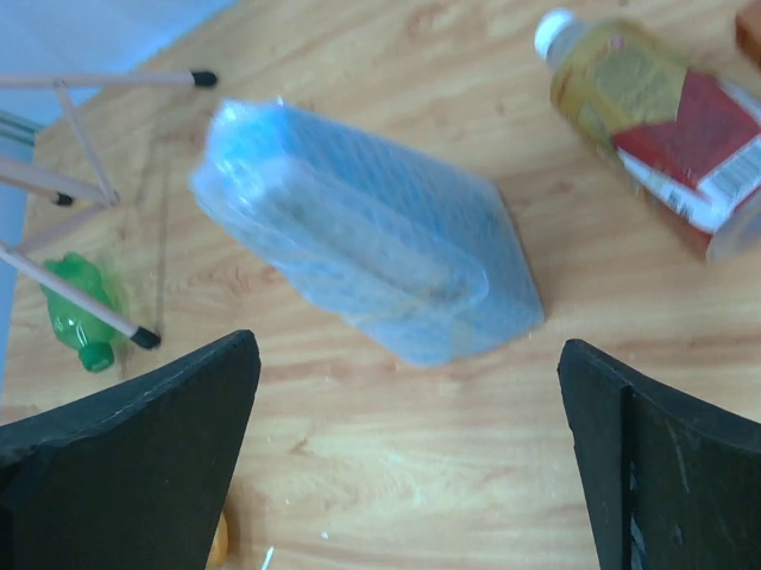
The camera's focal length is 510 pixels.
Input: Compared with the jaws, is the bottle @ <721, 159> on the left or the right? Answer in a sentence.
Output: Aligning the TCP with the bottle @ <721, 159> requires a shift to the right.
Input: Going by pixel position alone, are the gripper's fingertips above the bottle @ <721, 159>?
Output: No.
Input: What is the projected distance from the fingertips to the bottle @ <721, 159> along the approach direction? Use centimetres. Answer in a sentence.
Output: Along where the gripper points, the separation between its tips and the bottle @ <721, 159> is 11.1 cm.
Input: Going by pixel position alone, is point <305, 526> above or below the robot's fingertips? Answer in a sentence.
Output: In the image, point <305, 526> is below the robot's fingertips.
